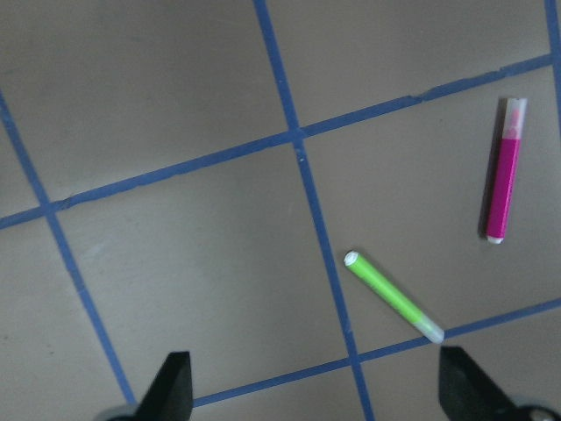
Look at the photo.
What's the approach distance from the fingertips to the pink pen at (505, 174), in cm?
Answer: 21.9 centimeters
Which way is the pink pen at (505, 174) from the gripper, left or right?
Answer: right
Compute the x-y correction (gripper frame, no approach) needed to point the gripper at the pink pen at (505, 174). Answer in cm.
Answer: 19.0 centimeters to the right, then 6.6 centimeters up
